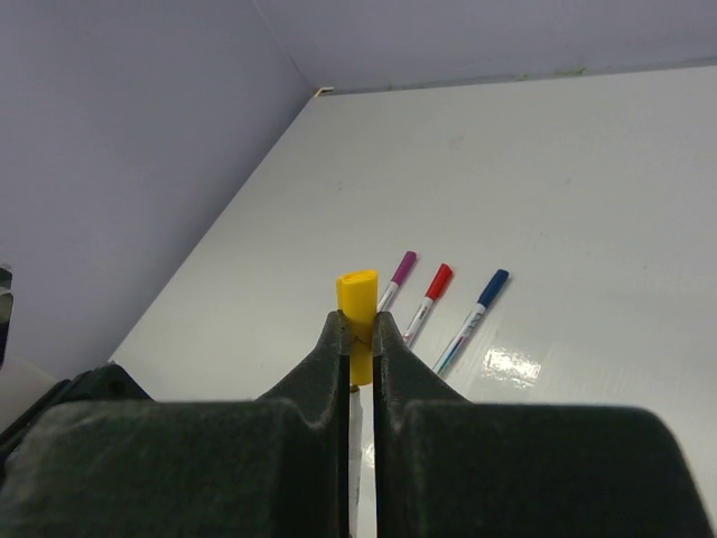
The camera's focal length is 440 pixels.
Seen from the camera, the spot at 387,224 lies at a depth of 21.6 inches.
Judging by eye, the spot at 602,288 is 14.8 inches from the camera.
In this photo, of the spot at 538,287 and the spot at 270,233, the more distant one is the spot at 270,233.
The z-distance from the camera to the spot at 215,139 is 29.9 inches.
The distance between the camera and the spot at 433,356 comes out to 16.4 inches.
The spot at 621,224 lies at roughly 15.8 inches from the camera.
